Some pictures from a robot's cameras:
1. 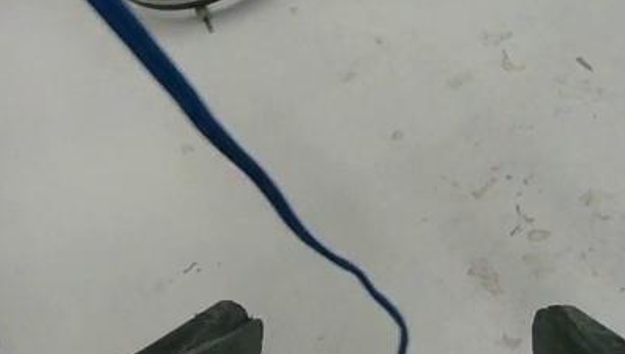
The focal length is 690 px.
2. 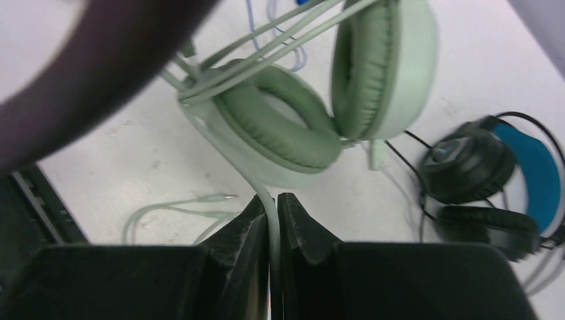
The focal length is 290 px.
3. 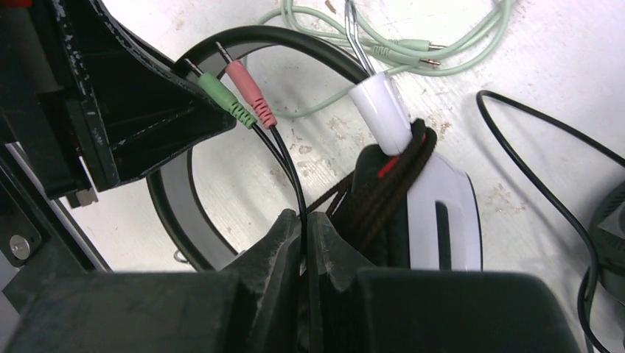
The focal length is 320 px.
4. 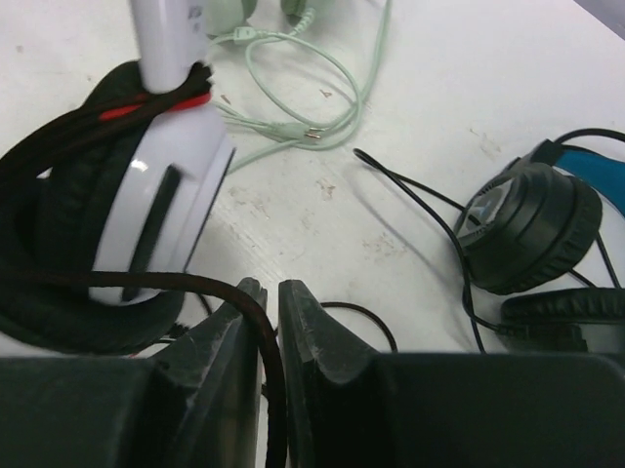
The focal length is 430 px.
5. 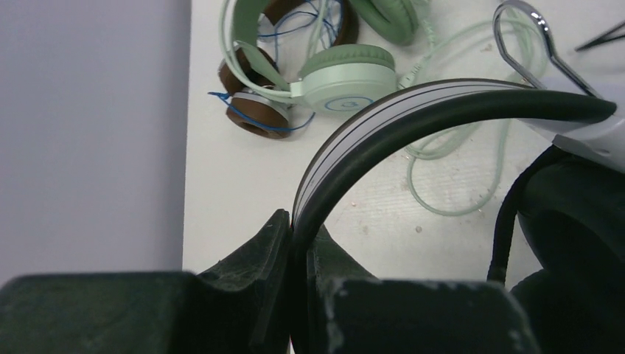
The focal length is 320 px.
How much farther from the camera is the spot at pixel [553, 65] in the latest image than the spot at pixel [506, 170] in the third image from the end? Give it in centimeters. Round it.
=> 6 centimeters.
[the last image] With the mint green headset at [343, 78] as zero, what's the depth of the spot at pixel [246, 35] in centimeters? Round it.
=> 8 centimeters.
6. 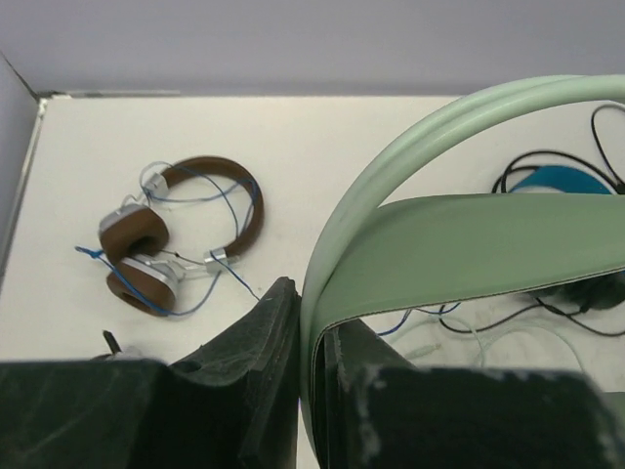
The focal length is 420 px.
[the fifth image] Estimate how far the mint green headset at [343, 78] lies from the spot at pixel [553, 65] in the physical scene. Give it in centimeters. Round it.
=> 19 centimeters.
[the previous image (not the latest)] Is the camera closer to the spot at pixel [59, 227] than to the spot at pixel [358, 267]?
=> No.
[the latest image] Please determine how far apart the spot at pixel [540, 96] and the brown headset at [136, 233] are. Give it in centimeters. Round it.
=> 46 centimeters.
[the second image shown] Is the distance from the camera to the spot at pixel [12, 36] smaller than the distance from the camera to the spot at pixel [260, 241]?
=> No.
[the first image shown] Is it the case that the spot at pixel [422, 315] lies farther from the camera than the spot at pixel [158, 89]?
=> No.
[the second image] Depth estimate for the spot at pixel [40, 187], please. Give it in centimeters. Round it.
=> 33 centimeters.
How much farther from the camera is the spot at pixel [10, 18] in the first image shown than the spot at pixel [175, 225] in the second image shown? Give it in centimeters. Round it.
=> 22 centimeters.
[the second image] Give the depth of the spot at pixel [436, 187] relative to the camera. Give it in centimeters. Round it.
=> 34 centimeters.
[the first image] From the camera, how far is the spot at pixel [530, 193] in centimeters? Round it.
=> 33 centimeters.
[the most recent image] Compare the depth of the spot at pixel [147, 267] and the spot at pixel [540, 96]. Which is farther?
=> The spot at pixel [147, 267].
